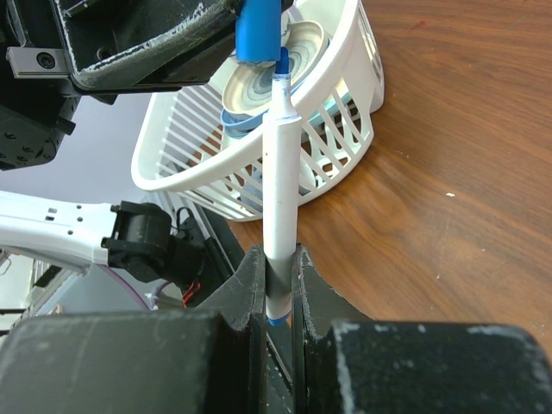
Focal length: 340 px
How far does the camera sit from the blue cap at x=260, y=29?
3.4 inches.
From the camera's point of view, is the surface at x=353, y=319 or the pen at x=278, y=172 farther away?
The pen at x=278, y=172.
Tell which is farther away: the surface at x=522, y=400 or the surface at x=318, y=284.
The surface at x=318, y=284.
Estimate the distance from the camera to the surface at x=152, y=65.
4.6 inches.
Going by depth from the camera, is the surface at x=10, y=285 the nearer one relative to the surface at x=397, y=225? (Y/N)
N.
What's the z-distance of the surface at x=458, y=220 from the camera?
13.2 inches.
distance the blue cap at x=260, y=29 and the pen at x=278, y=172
1.7 inches.
